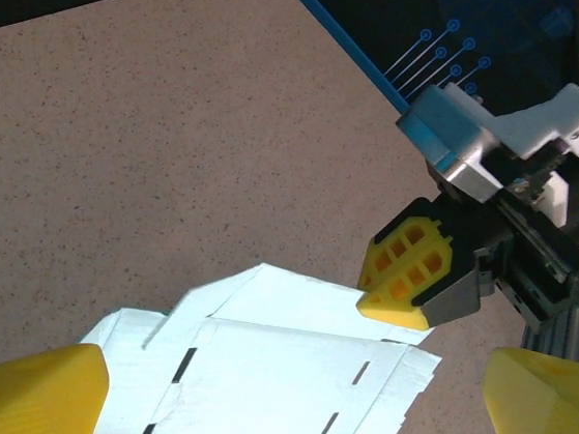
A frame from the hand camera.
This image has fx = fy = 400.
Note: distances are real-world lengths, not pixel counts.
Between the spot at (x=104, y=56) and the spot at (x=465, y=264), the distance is 41 cm.
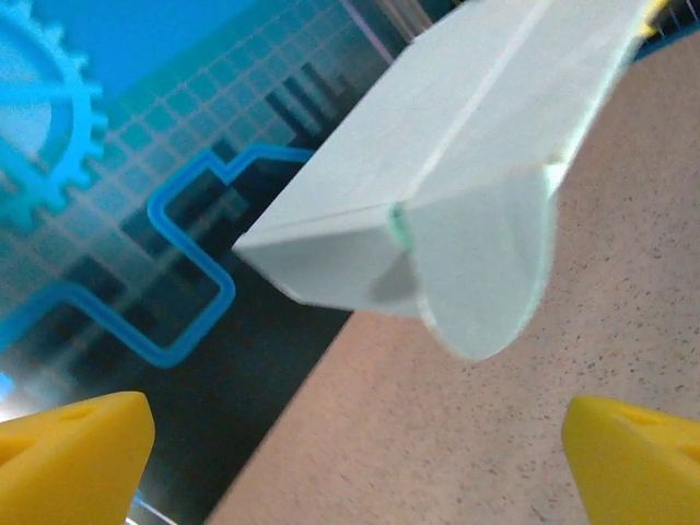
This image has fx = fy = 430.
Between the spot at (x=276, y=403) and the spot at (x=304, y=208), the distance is 44 cm.
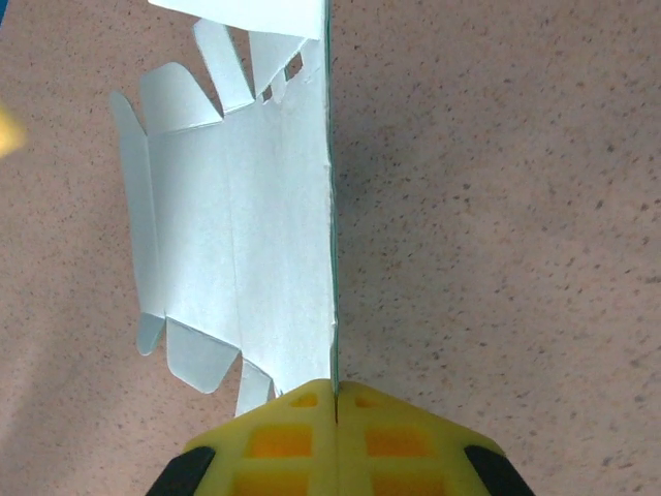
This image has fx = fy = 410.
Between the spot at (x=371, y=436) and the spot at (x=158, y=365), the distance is 31 cm.
